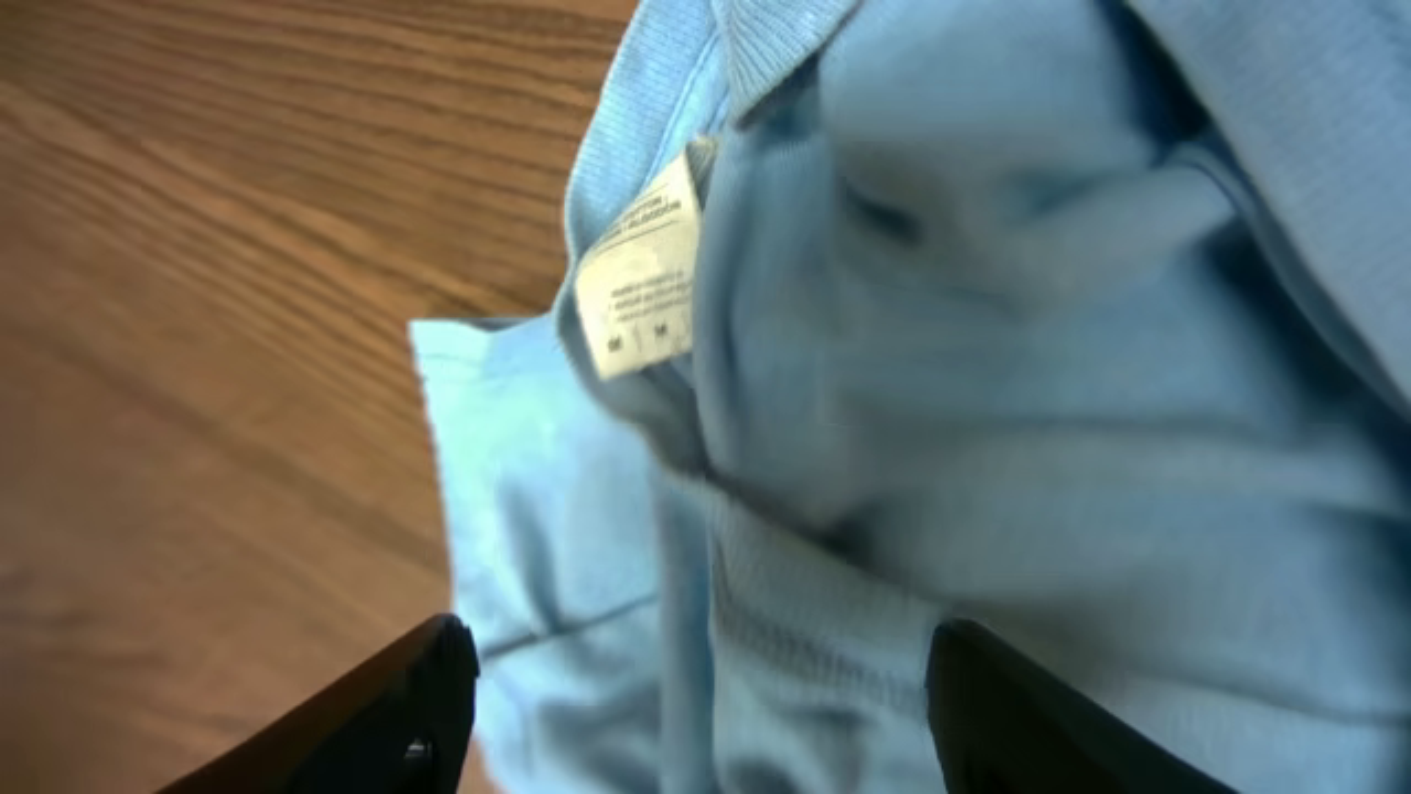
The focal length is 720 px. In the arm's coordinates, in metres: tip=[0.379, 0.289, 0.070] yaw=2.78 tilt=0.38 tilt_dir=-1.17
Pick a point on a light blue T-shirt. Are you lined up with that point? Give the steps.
Light blue T-shirt: pixel (1026, 415)
Spot straight below the gripper: (774, 515)
Error right in the image: about 0.047 m
Error up in the image: about 0.024 m
Image right, in the arm's axes = (cos(yaw), sin(yaw)) = (cos(2.78), sin(2.78)) = (-0.935, 0.354)
Image up, in the arm's axes = (-sin(yaw), cos(yaw)) = (-0.354, -0.935)
Move = error right * image right + error up * image up = 0.047 * (-0.935, 0.354) + 0.024 * (-0.354, -0.935) = (-0.052, -0.006) m
Goal = tip + move = (0.379, 0.289) + (-0.052, -0.006) = (0.327, 0.283) m
Distance to move = sqrt((-0.052)^2 + (-0.006)^2) = 0.052 m
Lined up (within 0.02 m)? 0.052 >= 0.02, so no
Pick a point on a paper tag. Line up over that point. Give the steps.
Paper tag: pixel (633, 285)
Spot straight below the gripper: (774, 515)
Error right in the image: about -0.029 m
Error up in the image: about 0.048 m
Image right, in the arm's axes = (cos(yaw), sin(yaw)) = (cos(2.78), sin(2.78)) = (-0.935, 0.354)
Image up, in the arm's axes = (-sin(yaw), cos(yaw)) = (-0.354, -0.935)
Move = error right * image right + error up * image up = -0.029 * (-0.935, 0.354) + 0.048 * (-0.354, -0.935) = (0.010, -0.055) m
Goal = tip + move = (0.379, 0.289) + (0.010, -0.055) = (0.389, 0.234) m
Distance to move = sqrt(0.010^2 + (-0.055)^2) = 0.056 m
Lined up to begin with (within 0.02 m)? 0.056 >= 0.02, so no
